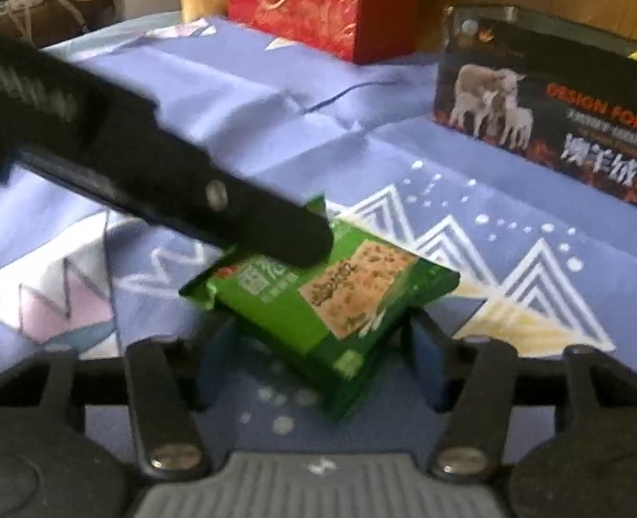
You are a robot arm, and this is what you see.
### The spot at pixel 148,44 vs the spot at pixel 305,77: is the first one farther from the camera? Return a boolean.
true

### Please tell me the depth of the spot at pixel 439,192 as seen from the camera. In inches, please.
9.7 inches

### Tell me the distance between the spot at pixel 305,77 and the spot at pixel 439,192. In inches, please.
7.5 inches

